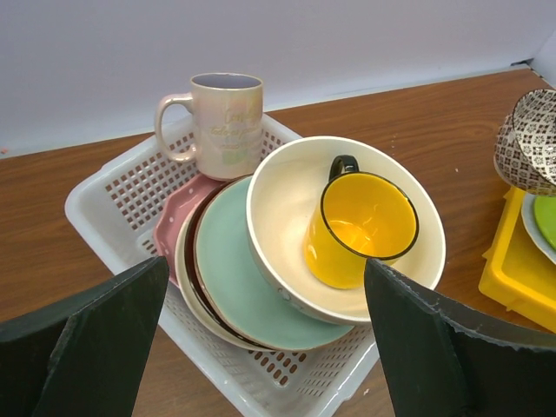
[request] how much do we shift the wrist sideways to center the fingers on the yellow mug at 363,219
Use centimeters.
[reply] With respect to the gripper tips, the lateral displacement of the yellow mug at 363,219 is 9.2 centimeters right.
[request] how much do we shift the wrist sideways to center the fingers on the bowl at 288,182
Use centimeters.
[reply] With respect to the gripper tips, the lateral displacement of the bowl at 288,182 is 1.5 centimeters right.
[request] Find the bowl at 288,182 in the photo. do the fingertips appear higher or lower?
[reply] The fingertips are lower in the photo.
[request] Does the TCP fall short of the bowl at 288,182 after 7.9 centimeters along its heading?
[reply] yes
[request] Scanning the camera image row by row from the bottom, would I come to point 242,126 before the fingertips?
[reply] No.
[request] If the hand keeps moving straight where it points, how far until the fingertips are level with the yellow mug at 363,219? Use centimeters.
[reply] Along the tool axis, the yellow mug at 363,219 sits beyond the tool tip by 14.6 centimeters.
